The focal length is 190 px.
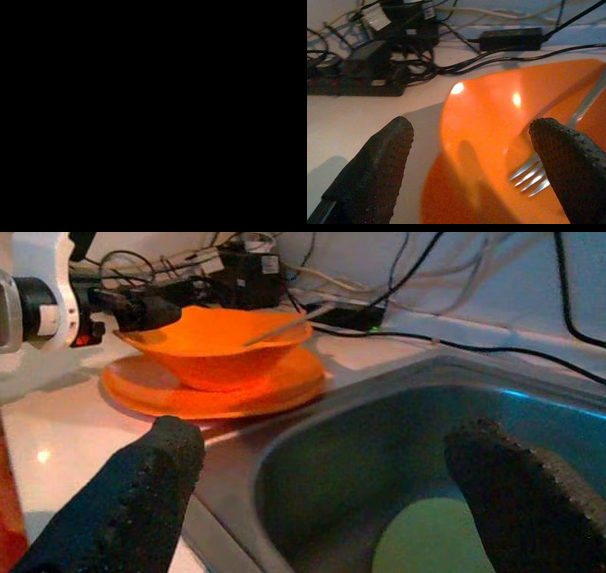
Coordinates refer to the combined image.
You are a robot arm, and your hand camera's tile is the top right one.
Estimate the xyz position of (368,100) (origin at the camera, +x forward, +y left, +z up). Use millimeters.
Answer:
(340, 159, 24)

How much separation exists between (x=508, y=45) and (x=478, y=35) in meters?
0.097

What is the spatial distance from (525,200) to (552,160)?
0.211ft

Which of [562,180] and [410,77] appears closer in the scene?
[562,180]

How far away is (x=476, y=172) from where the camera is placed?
14.6cm

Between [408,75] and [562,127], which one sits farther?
[408,75]

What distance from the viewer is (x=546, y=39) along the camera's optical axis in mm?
385

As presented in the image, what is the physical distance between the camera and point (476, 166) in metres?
0.152

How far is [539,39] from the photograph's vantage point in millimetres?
385

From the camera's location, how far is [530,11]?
0.397 m

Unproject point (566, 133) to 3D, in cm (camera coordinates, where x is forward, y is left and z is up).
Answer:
(7.5, -4.4, -0.8)

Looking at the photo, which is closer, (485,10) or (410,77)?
(410,77)

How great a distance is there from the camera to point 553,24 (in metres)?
0.387

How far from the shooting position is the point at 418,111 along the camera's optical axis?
293 mm

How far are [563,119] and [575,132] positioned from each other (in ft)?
0.452

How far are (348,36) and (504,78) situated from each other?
0.477m

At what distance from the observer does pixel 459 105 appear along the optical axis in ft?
0.616

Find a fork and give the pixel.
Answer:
(540, 170)
